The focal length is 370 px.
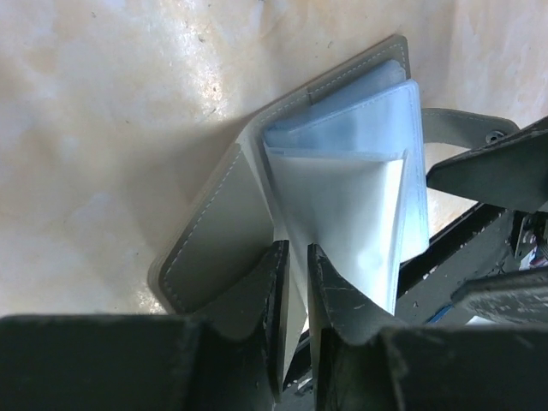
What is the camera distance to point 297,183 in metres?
0.136

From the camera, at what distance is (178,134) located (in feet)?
0.423

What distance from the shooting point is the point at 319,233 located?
0.138 m

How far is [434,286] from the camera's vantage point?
0.959 ft

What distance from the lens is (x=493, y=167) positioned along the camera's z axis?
0.519 feet

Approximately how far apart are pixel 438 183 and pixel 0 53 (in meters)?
0.164

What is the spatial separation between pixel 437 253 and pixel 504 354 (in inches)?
11.01

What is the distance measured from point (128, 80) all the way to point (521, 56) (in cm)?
24.6

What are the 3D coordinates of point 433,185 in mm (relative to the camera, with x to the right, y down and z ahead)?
(75, -9, 168)

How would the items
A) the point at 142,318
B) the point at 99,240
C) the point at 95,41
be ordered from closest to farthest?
1. the point at 142,318
2. the point at 95,41
3. the point at 99,240

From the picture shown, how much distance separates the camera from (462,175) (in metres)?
0.163

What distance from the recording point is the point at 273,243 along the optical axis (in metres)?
0.141

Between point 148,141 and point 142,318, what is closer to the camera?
point 142,318

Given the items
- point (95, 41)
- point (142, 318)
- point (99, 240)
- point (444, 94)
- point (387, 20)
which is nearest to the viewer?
point (142, 318)

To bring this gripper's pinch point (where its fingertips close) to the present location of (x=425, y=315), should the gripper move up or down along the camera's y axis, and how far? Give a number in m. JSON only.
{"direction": "down", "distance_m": 0.074}

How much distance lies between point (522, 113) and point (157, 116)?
269mm

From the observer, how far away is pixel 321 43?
0.145 m

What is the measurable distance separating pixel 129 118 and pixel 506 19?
21.8cm

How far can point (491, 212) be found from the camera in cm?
31.0

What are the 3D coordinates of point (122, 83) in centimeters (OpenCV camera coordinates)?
(-4.5, -3.7, 11.3)

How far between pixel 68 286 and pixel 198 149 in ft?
0.211

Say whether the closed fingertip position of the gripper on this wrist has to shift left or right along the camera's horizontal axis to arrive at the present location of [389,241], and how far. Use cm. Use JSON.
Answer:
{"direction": "right", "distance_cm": 3.4}

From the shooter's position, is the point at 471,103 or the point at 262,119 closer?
the point at 262,119

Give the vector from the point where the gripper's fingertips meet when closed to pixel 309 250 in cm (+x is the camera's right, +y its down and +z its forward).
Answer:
(0.4, -0.3, -1.4)

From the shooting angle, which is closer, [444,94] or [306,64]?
[306,64]

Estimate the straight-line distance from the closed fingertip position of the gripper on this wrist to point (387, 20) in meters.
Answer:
0.109

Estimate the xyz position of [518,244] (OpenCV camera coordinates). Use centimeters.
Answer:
(23.8, 3.8, 34.4)
